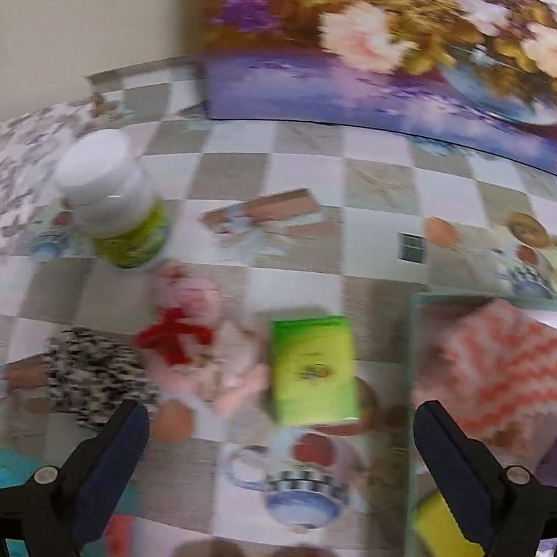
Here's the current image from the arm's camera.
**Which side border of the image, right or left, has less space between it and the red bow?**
left

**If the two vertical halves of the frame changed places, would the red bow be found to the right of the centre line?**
yes

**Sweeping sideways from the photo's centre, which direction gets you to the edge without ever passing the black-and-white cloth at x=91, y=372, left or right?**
right

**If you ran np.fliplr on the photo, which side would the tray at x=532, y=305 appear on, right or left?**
left

